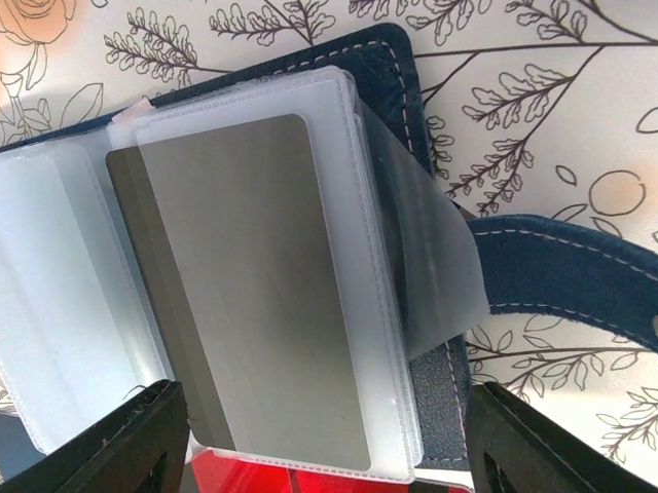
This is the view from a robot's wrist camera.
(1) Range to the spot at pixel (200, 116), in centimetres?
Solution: approximately 9.1 cm
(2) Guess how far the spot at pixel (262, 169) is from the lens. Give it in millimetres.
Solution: approximately 90 mm
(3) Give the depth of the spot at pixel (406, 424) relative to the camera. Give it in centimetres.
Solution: approximately 10.2 cm
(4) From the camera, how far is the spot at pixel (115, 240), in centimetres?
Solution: approximately 11.0 cm
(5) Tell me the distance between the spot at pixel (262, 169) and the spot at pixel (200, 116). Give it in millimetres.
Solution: approximately 17 mm
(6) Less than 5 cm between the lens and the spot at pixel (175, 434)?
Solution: no
